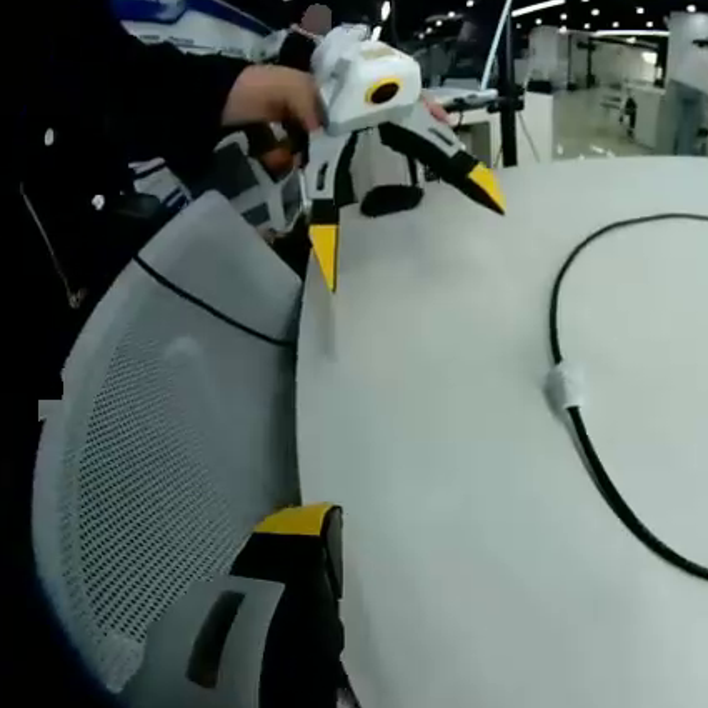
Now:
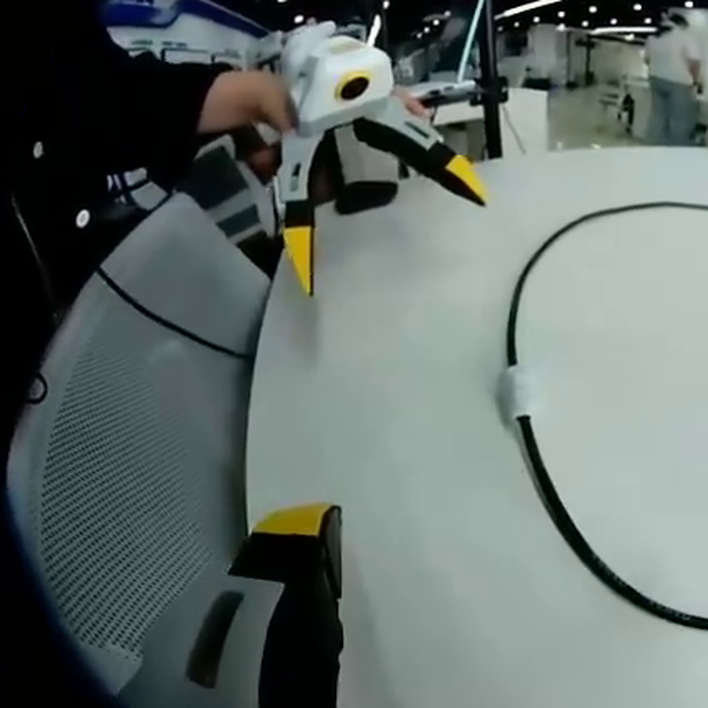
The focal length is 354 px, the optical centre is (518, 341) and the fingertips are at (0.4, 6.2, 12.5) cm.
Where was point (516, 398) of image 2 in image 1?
[565, 391]
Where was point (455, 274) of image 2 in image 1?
[482, 278]
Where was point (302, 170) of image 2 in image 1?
[328, 170]
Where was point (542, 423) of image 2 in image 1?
[588, 414]
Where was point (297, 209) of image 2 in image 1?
[323, 207]
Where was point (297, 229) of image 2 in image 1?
[323, 227]
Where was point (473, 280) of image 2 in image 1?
[504, 285]
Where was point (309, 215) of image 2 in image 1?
[334, 215]
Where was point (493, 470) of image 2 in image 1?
[548, 455]
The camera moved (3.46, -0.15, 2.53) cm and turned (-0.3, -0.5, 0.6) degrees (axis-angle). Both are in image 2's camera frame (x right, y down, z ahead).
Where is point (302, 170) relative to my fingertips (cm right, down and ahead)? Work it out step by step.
In image 1: (328, 170)
Lens distortion: too large to triangulate
Depth ≈ 20.1 cm
Right of the camera ≈ -15.8 cm
Down from the camera ≈ -12.5 cm
From the fingertips = (right, down, depth) − fingertips = (-15.8, -12.5, 20.1) − (0.4, 6.2, 12.5) = (-16.2, -18.7, 7.6) cm
Between the fingers? no
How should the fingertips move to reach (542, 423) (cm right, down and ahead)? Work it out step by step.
In image 1: (588, 414)
Lens distortion: small
Without the rotation = (588, 414) rotated by (0.3, 0.5, -0.6) degrees = (592, 411)
Parallax in x = 592 − 542 = 50 px
Pixels from centre = 592 − 518 = 74 px
Depth = (focal length × move right − pixels from centre × move ahead) ÷ parallax = (354 × 3.46 − 74 × 2.53) ÷ 50 = (1224.84 − 187.22) ÷ 50 = 1037.62 ÷ 50 = 20.8 cm
Right of the camera = (x − centre x) × depth ÷ focal length = (542 − 518) × 20.8 ÷ 354 = 1.4 cm
Down from the camera = (y − centre y) × depth ÷ focal length = (423 − 341) × 20.8 ÷ 354 = 4.8 cm
From the fingertips = (right, down, depth) − fingertips = (1.4, 4.8, 20.8) − (0.4, 6.2, 12.5) = (1.0, -1.4, 8.3) cm
Between the fingers? no
